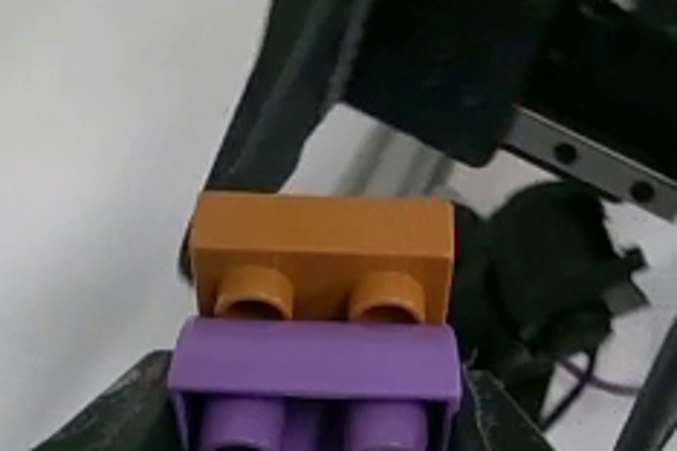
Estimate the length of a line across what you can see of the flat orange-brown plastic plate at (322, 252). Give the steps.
Actual span ~ 3.2 cm
Opposite edges: (188, 252), (451, 262)
Span in pixels = sqrt((451 - 188)**2 + (262 - 252)**2) = 263 px
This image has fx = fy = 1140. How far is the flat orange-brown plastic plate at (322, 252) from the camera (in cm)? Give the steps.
Distance from the camera = focal length * actual span / span in pixels = 1140 * 3.2 / 263 = 13.9 cm
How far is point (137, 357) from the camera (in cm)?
56.0
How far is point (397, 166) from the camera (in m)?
0.75
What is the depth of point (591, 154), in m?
0.27
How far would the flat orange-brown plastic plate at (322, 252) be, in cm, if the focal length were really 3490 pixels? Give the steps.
Distance from the camera = focal length * actual span / span in pixels = 3490 * 3.2 / 263 = 42.5 cm
